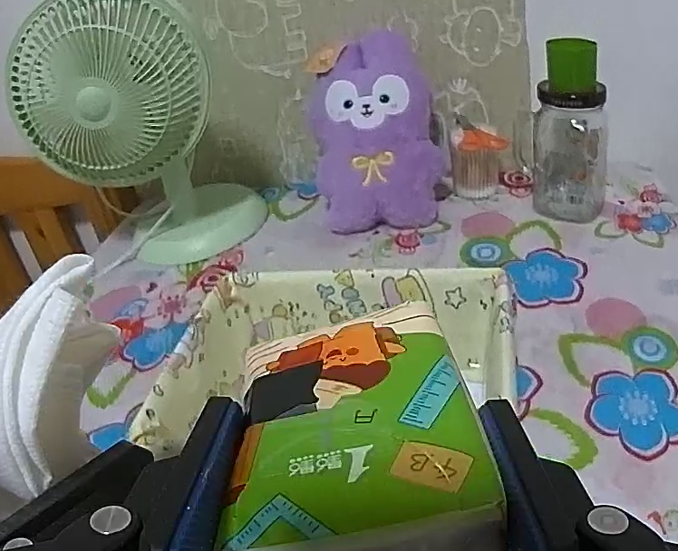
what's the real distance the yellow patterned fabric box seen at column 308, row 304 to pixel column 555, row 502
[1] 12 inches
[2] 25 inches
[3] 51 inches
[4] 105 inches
[1]
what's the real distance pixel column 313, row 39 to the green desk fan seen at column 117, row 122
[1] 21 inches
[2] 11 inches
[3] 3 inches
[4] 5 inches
[2]
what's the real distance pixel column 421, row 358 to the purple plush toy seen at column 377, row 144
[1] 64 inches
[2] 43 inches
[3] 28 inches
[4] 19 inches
[4]
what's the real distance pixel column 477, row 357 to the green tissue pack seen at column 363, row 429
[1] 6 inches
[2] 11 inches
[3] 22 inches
[2]
